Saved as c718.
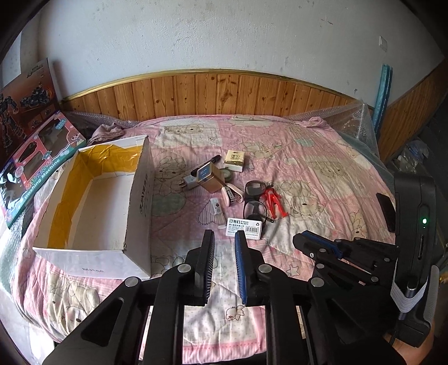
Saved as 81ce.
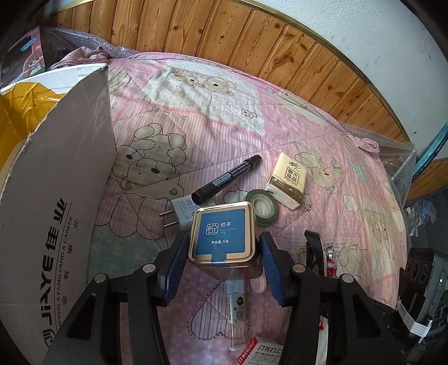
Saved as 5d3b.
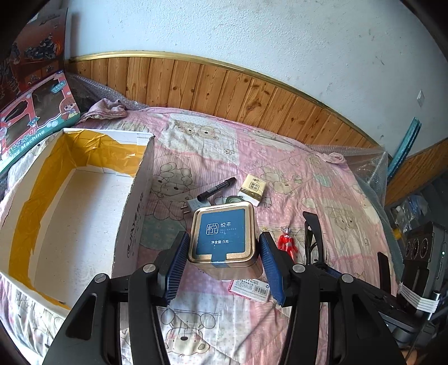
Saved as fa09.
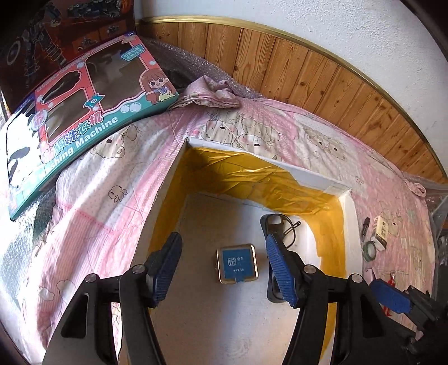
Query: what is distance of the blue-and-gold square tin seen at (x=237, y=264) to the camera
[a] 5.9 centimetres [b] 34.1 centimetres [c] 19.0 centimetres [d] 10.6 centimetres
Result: c
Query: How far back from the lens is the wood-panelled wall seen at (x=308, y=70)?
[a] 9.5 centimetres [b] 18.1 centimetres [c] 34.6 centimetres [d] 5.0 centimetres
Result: c
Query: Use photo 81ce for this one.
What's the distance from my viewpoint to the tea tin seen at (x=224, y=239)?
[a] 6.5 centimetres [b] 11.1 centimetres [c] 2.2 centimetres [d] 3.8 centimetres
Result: b
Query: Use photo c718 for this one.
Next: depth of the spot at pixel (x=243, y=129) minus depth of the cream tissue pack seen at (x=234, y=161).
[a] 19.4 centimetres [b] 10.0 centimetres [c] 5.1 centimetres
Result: a
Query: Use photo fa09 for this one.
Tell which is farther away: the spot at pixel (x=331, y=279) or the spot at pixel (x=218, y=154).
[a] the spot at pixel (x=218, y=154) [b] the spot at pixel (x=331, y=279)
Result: a
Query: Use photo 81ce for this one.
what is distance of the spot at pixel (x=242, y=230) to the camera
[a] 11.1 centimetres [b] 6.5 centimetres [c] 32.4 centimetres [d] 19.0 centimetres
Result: a
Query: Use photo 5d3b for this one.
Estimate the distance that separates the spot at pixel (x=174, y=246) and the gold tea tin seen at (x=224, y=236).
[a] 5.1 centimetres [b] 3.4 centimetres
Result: b
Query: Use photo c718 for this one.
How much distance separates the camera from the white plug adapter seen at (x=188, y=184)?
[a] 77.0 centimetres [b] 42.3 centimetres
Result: b
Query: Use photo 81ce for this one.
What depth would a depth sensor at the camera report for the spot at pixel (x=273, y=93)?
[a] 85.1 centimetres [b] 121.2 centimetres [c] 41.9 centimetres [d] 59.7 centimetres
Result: c
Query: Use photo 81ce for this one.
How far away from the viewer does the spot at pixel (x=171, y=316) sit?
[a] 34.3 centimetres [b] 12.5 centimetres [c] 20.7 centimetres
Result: b
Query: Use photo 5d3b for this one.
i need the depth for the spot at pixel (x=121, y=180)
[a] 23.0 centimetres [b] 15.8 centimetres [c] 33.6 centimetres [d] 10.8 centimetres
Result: c
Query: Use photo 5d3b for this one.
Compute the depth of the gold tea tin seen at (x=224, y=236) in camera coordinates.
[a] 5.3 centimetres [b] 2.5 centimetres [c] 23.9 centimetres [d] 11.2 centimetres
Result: d
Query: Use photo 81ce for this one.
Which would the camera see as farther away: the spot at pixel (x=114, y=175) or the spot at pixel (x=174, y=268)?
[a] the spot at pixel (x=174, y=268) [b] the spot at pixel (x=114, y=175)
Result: b
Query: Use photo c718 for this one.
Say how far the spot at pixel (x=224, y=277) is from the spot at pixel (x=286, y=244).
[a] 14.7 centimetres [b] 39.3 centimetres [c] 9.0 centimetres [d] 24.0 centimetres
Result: a
